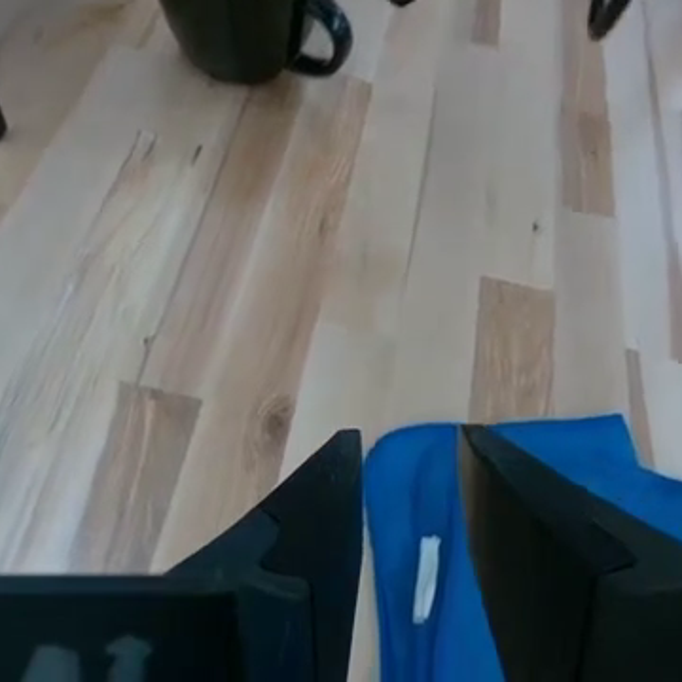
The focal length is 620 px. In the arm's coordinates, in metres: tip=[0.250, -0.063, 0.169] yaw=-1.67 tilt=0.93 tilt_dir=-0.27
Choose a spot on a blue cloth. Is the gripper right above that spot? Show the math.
Blue cloth: pixel (592, 451)
Going straight down, the gripper lands at: (287, 614)
Offset right in the picture ≈ 0.150 m
Offset up in the picture ≈ 0.078 m
Picture right, in the arm's axes = (cos(yaw), sin(yaw)) = (cos(-1.67), sin(-1.67)) = (-0.099, -0.995)
Picture up, in the arm's axes = (-sin(yaw), cos(yaw)) = (0.995, -0.099)
Move = offset right × picture right + offset up × picture up = 0.150 × (-0.099, -0.995) + 0.078 × (0.995, -0.099) = (0.063, -0.157) m
Target = tip + move = (0.250, -0.063) + (0.063, -0.157) = (0.313, -0.220) m
Distance to move = √(0.063² + (-0.157)²) = 0.169 m
Lined up (within 0.02 m)? 0.169 ≥ 0.02, so no
